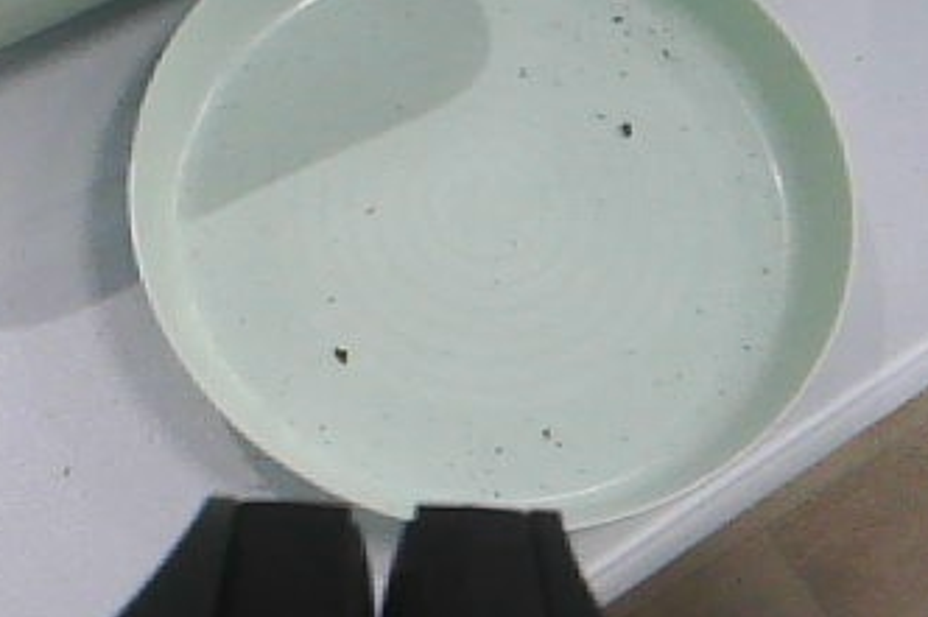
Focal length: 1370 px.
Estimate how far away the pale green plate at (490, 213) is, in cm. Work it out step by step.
Real size ~ 18.7 cm
Edge pixels: (131, 186), (852, 220)
Size in pixels = sqrt((852 - 131)**2 + (220 - 186)**2) = 722 px
Distance from the camera = focal length * real size / size in pixels = 1370 * 18.7 / 722 = 35.5 cm
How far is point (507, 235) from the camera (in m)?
0.37
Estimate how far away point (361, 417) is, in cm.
34.5
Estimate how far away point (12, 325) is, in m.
0.35
